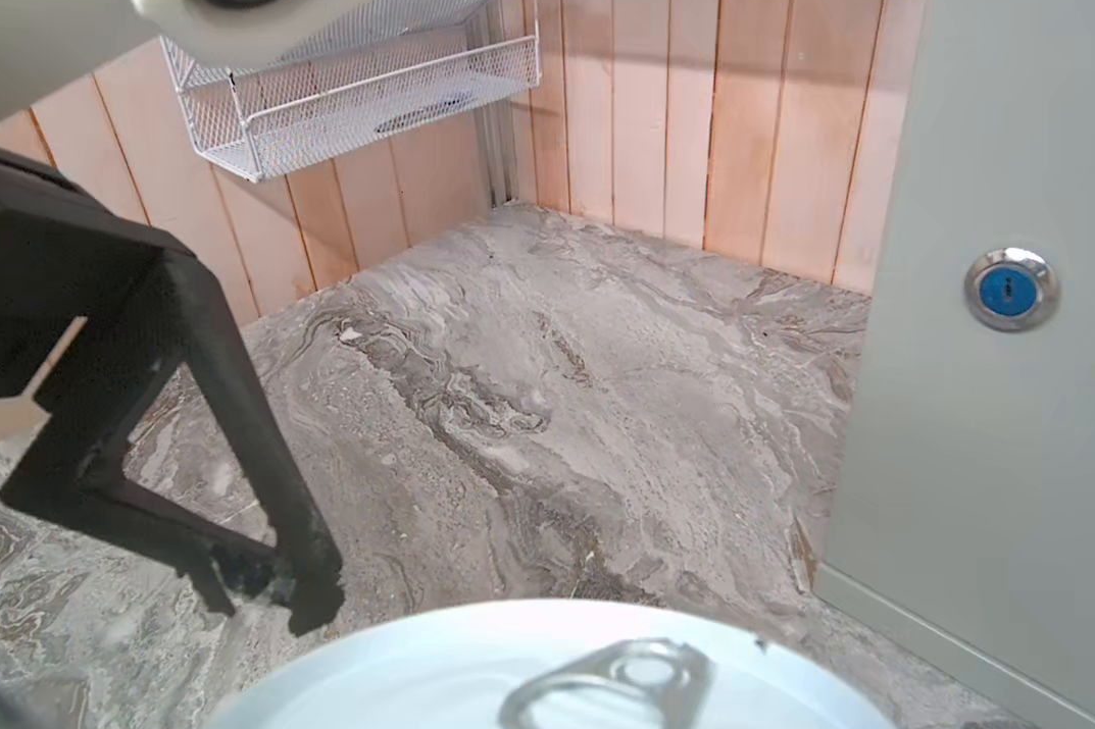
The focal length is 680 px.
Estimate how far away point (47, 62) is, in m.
0.113
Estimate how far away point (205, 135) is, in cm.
59.1
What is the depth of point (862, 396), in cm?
27.7
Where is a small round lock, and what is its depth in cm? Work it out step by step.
Location: (1009, 277)
Opposite edges: (1006, 248), (1017, 330)
Apparent size = sqrt((1017 - 1006)**2 + (330 - 248)**2) = 83 px
True size ~ 2.6 cm
Distance = focal length * true size / apparent size = 680 * 2.6 / 83 = 21.3 cm
